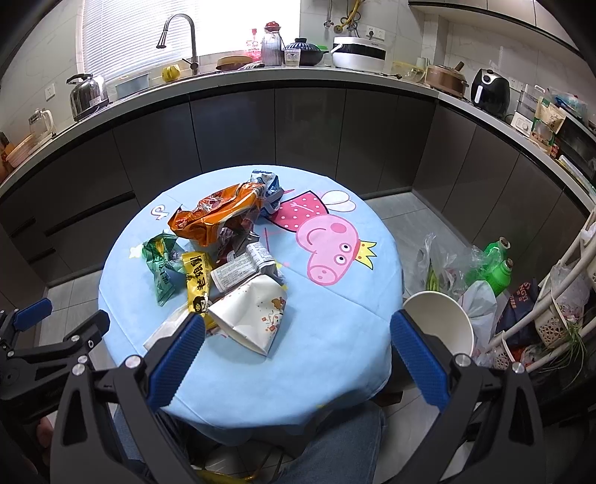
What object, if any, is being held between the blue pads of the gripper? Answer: No object appears to be held.
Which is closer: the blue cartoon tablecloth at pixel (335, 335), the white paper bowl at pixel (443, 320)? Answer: The blue cartoon tablecloth
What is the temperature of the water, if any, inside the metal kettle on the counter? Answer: The photo cannot show whether the kettle contains water or how warm it would be.
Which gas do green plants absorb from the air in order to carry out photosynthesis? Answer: Carbon dioxide.
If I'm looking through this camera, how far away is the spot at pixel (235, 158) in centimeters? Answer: ~91.2cm
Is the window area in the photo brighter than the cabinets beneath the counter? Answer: Yes, the window area is very bright, while the cabinets are considerably darker.
